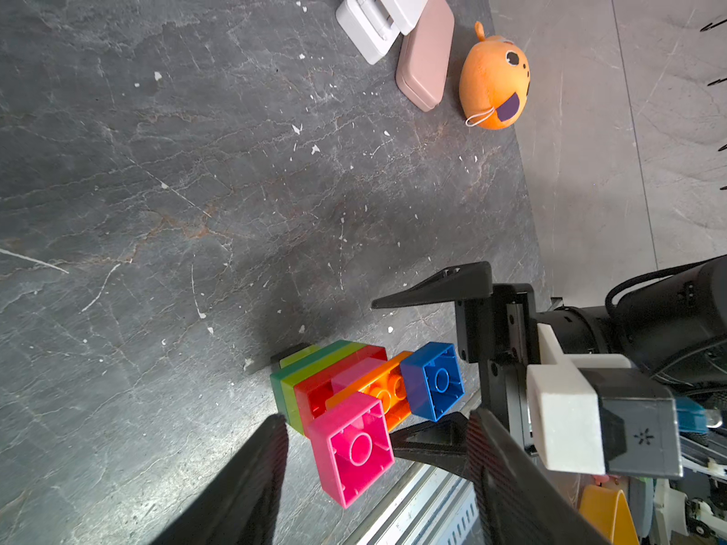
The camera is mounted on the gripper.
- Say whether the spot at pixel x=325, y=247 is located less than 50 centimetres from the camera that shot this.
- yes
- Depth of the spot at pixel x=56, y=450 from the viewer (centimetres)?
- approximately 19.0 centimetres
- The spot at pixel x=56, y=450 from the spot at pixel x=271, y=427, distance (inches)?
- approximately 7.3 inches
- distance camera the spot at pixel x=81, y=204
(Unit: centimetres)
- approximately 20.2 centimetres
